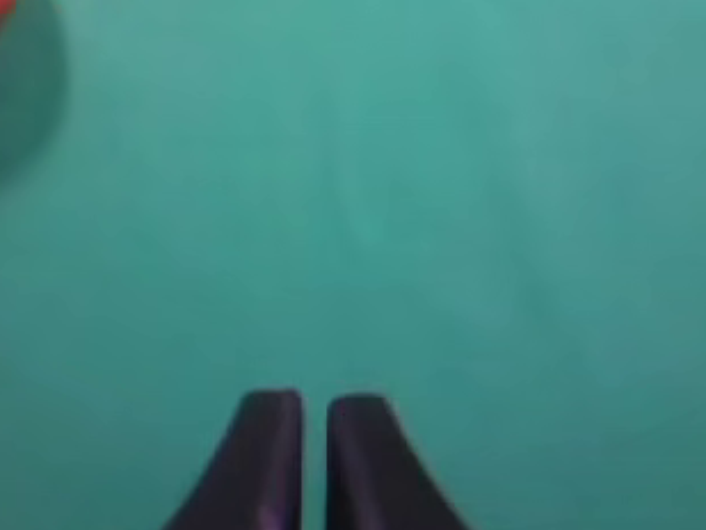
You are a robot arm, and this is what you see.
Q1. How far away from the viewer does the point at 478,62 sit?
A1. 395 mm.

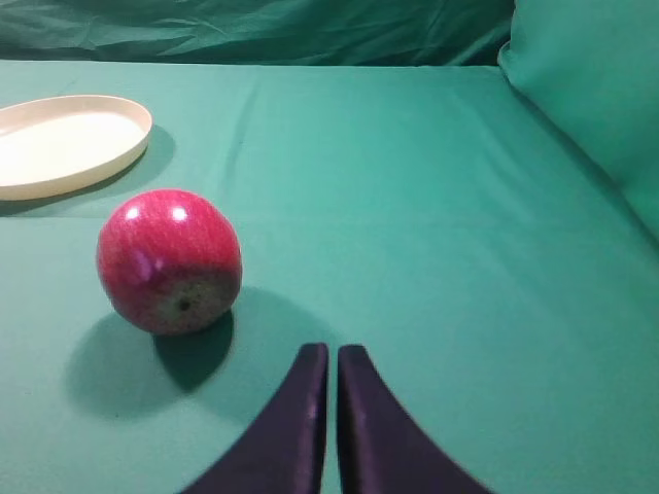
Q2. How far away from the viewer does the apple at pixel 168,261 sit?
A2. 260 mm.

